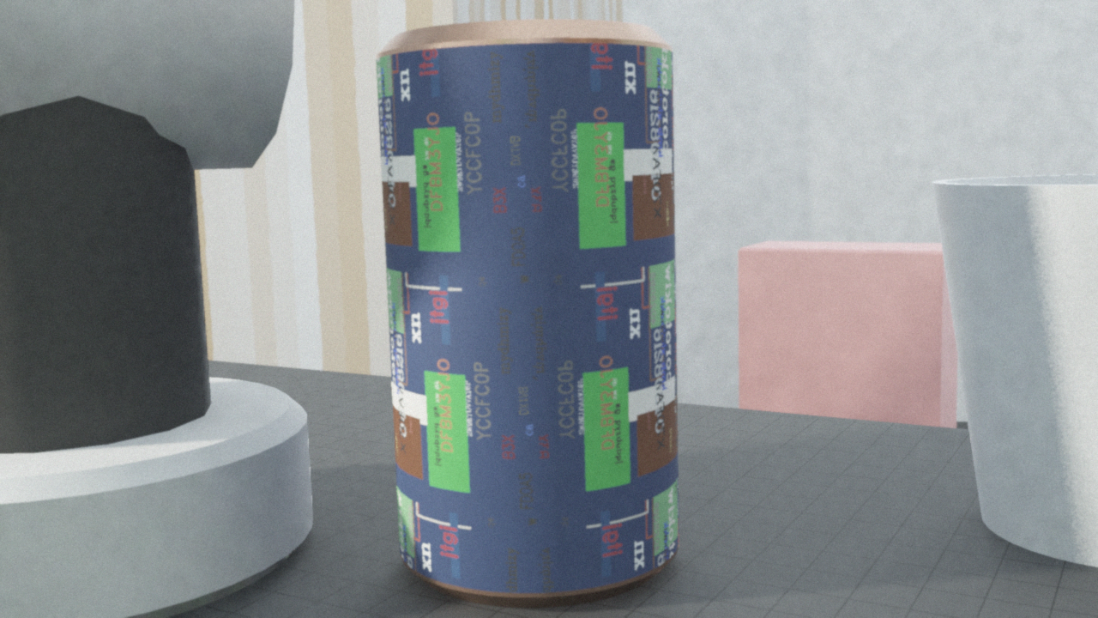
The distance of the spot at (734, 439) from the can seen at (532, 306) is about 6.6 in.
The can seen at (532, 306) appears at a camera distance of 8.7 in.
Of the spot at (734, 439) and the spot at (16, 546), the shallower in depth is the spot at (16, 546).
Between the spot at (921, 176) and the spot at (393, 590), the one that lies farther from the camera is the spot at (921, 176).
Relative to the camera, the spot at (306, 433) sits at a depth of 10.9 in.
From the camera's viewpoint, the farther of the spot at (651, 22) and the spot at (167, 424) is the spot at (651, 22).
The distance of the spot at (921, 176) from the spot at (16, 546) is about 137.1 in.
